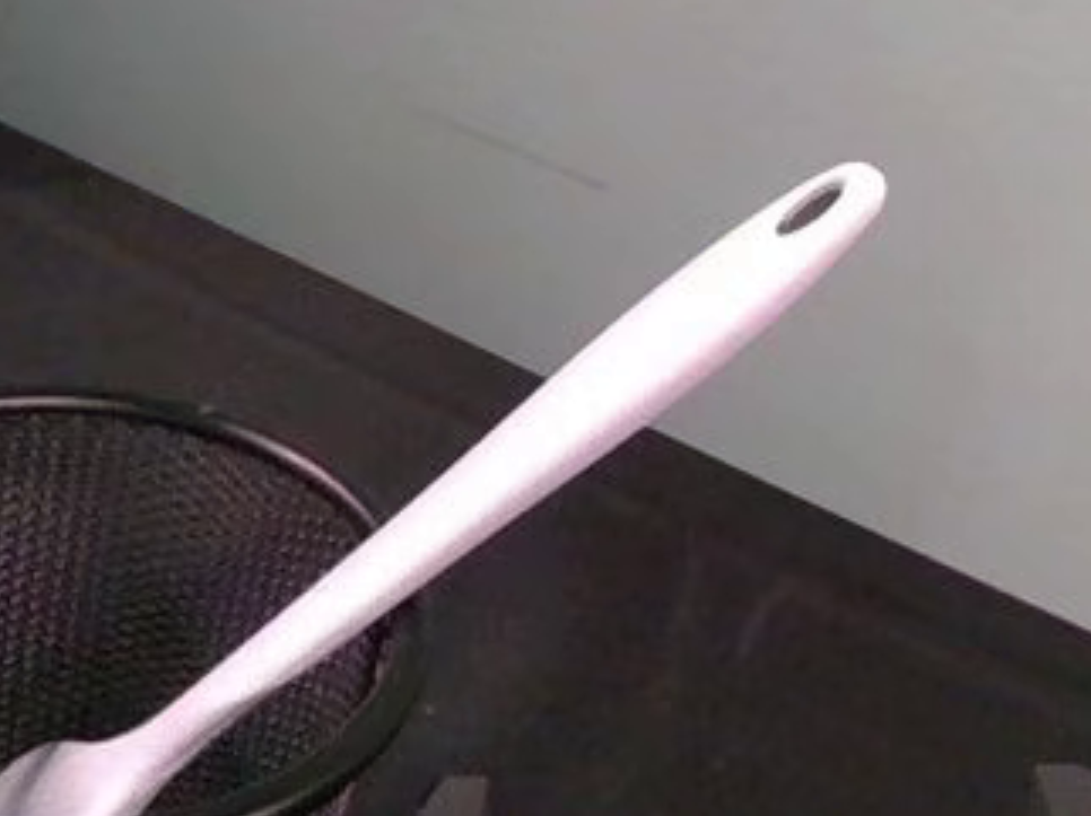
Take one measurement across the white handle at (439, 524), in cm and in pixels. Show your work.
Physical size ~ 12.9 cm
Opposite edges: (153, 754), (878, 174)
Apparent size = sqrt((878 - 153)**2 + (754 - 174)**2) = 928 px
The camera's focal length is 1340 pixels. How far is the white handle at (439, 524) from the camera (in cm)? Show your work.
Depth = focal length * physical size / apparent size = 1340 * 12.9 / 928 = 18.6 cm
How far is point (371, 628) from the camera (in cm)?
18.9
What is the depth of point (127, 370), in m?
0.38
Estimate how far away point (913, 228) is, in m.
0.72
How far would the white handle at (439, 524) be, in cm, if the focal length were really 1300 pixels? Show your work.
Depth = focal length * physical size / apparent size = 1300 * 12.9 / 928 = 18.1 cm
